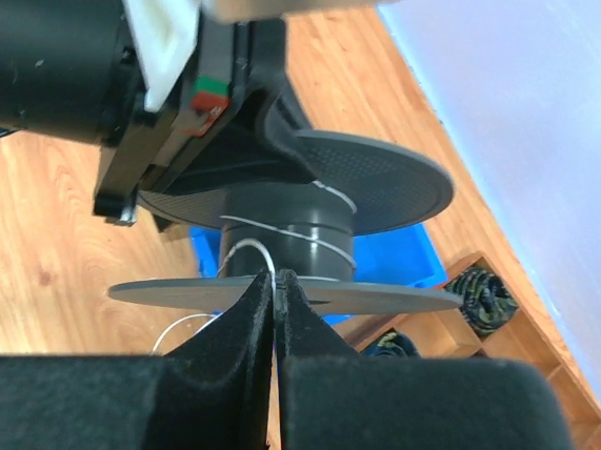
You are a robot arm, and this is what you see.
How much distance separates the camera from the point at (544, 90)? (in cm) 56.7 cm
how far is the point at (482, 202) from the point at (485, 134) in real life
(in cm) 10.2 cm
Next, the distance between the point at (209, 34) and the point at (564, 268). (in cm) 65.2 cm
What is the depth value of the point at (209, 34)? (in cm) 10.4 cm
